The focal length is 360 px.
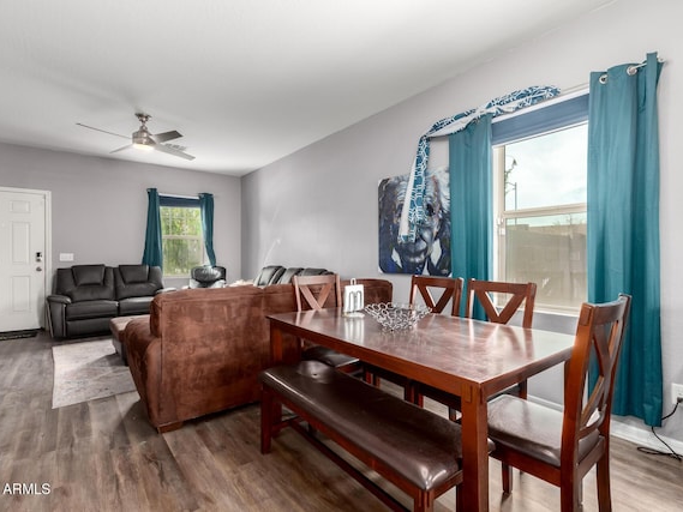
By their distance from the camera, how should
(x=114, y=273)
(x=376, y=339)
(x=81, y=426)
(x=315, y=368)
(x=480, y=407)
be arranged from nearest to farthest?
(x=480, y=407), (x=376, y=339), (x=315, y=368), (x=81, y=426), (x=114, y=273)

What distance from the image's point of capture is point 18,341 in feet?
15.3

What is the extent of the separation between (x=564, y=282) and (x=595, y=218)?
1.76 ft

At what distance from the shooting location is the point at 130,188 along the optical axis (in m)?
5.99

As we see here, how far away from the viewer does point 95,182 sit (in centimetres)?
571

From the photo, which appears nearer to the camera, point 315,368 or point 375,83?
point 315,368

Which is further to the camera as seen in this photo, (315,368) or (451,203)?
(451,203)

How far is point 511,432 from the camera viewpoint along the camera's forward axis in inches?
50.9

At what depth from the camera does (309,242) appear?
204 inches

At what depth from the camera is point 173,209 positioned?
6.56m

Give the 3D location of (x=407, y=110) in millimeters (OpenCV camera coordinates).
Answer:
(672, -1470, 3593)

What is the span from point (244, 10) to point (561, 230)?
2614 millimetres

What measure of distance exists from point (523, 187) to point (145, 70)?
3.25 m

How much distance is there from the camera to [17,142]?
197 inches

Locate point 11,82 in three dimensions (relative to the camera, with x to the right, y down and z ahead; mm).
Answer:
(-2932, -1549, 3240)

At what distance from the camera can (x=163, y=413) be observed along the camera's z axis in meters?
2.27

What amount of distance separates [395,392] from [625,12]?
3022mm

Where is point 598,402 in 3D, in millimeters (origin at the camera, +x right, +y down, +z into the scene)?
(921, 524, 1256)

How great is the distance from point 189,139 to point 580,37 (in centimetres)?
441

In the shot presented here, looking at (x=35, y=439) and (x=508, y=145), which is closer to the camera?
(x=35, y=439)

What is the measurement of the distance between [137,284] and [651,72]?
6279mm

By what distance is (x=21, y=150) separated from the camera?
17.0ft

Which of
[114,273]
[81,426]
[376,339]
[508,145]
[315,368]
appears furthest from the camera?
[114,273]
